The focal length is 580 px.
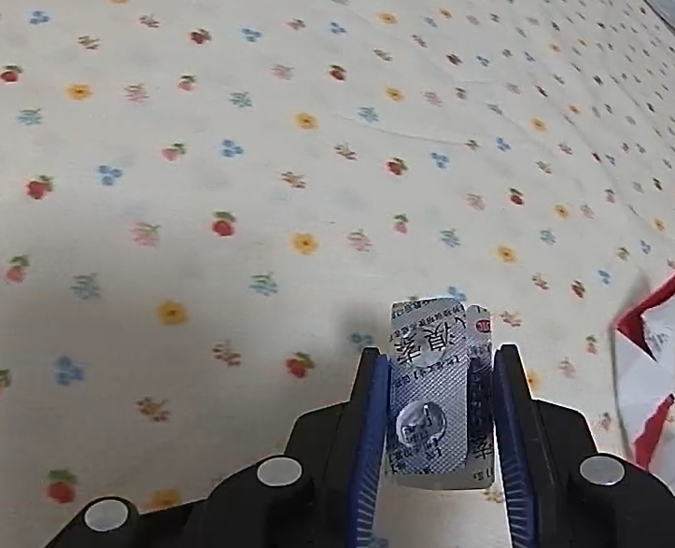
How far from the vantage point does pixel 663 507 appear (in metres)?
0.06

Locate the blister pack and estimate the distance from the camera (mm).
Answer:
[431,399], 110 mm

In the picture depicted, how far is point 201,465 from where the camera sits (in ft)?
0.44

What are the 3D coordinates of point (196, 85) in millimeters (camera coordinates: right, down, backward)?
(-50, -63, -186)

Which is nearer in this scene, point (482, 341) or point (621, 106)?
point (482, 341)

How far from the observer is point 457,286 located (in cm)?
19.3

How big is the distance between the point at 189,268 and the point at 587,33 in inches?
13.05

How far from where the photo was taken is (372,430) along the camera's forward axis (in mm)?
96

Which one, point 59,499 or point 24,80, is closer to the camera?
point 59,499

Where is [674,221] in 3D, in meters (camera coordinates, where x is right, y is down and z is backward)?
(0.186, -0.027, -0.279)

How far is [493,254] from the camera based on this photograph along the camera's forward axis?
0.680 feet

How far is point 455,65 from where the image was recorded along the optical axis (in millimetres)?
255

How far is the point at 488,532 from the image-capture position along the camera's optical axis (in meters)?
0.15

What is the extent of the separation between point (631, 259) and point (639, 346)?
5.2cm

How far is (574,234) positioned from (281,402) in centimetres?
15.2

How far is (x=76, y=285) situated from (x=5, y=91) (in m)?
0.07

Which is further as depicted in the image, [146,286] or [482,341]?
[146,286]

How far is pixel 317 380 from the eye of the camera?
0.16 m
